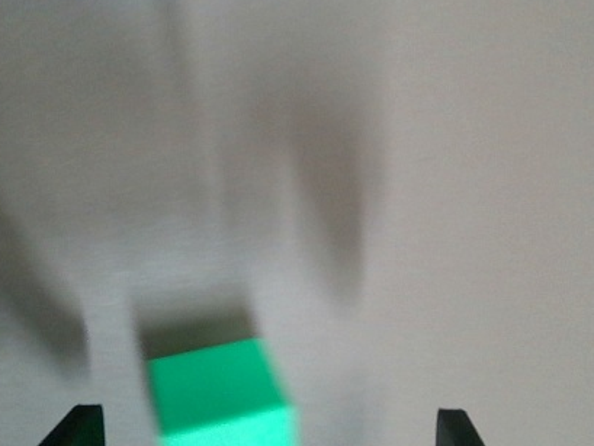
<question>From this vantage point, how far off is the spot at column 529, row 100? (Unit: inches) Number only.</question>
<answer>7</answer>
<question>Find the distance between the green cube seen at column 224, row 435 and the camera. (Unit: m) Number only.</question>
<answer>0.14</answer>
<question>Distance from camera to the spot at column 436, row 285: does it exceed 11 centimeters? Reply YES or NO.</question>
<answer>YES</answer>
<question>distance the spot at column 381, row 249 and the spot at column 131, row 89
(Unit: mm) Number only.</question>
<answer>90</answer>
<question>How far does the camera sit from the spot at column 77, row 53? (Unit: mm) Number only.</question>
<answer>138</answer>
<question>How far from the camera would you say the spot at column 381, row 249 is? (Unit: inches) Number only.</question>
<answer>7</answer>
